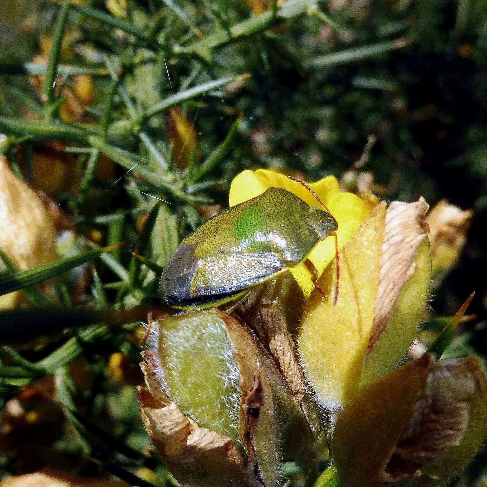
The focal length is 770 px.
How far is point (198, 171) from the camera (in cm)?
6.7
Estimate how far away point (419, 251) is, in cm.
4.7
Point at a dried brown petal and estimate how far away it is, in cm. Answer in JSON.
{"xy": [397, 258], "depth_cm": 4.7}
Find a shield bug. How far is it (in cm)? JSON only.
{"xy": [247, 249], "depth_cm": 5.0}
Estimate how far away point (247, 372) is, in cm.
4.5
